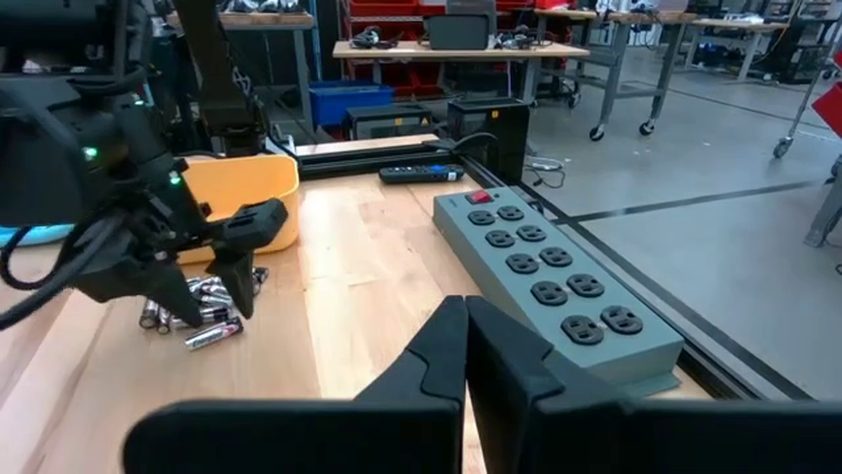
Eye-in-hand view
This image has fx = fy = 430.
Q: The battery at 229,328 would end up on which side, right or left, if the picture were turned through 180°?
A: right
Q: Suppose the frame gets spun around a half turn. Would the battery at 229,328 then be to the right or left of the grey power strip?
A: right
